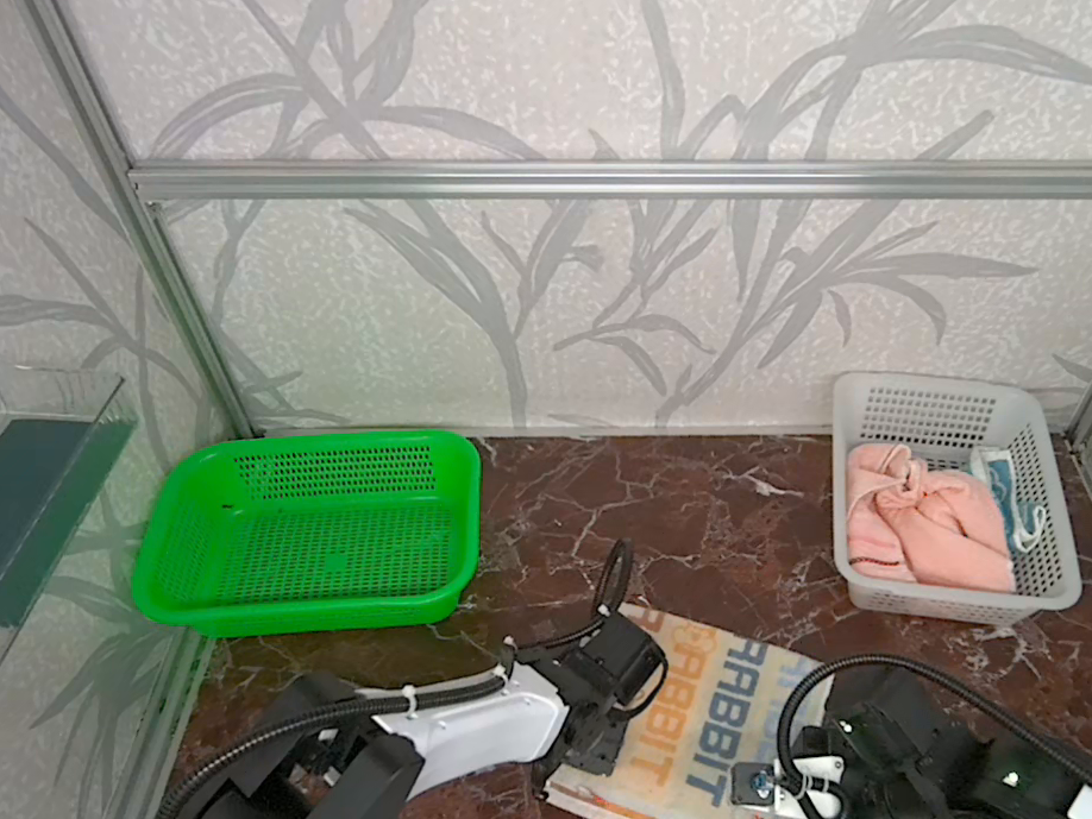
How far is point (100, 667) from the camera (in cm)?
94.7
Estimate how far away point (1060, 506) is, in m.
1.03
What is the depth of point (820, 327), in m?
1.16
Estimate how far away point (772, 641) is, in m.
1.02
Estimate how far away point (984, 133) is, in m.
0.96
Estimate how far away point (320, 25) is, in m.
0.87
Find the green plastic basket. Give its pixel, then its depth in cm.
(248, 531), 113.6 cm
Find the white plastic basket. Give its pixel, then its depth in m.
(946, 421), 1.196 m
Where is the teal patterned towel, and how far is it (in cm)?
(1025, 524), 104.4 cm
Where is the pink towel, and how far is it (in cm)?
(908, 522), 107.2 cm
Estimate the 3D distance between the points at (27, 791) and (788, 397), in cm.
99.7
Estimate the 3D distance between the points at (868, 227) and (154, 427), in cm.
89.5
